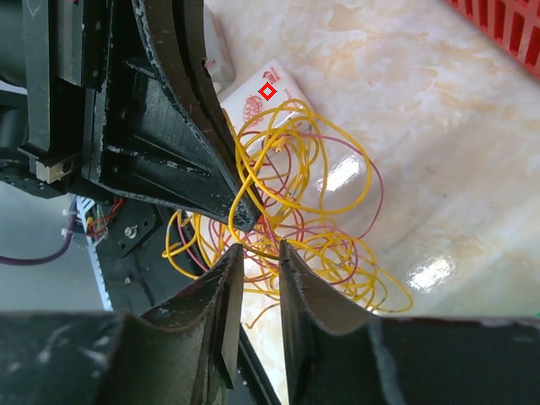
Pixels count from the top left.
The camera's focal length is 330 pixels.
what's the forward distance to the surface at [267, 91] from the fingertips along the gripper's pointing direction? 18.6 cm
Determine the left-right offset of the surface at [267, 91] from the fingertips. Right 0.2 cm
